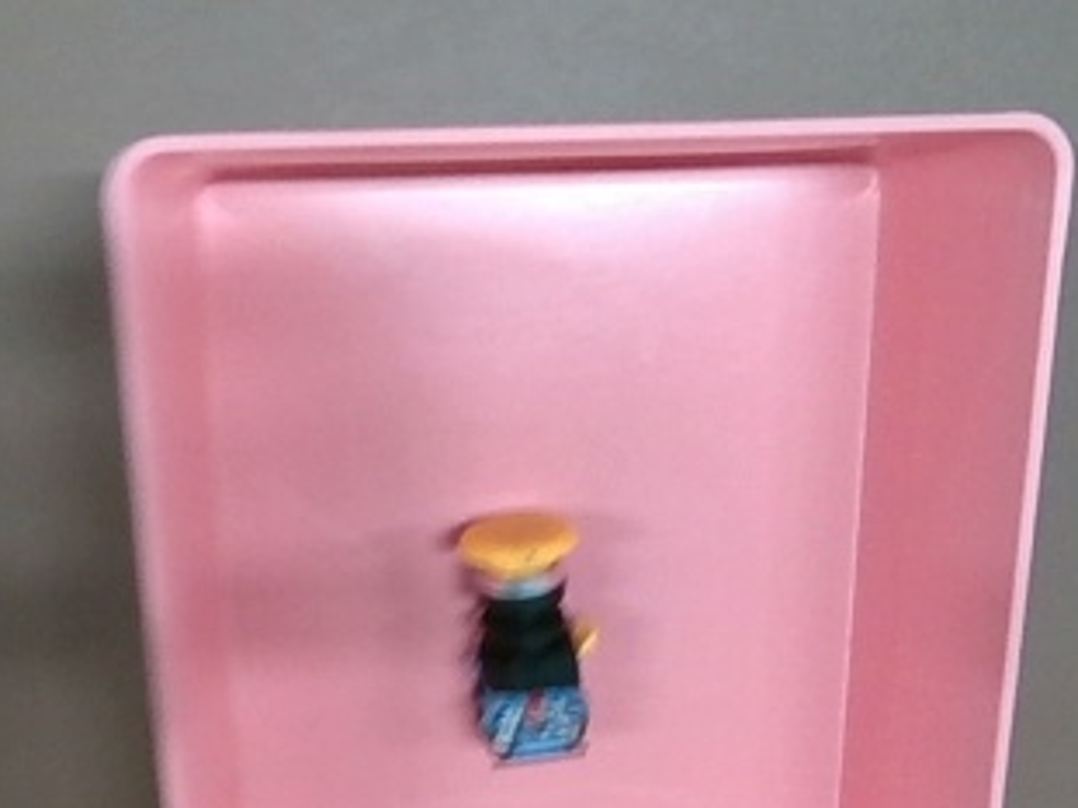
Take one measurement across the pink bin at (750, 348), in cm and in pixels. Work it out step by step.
Actual span ≈ 24.4 cm
Opposite edges: (152, 680), (1012, 657)
Span in pixels = √((1012 − 152)² + (680 − 657)²) = 860 px
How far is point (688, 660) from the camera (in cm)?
47.8
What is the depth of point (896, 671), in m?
0.448
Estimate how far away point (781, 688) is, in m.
0.483
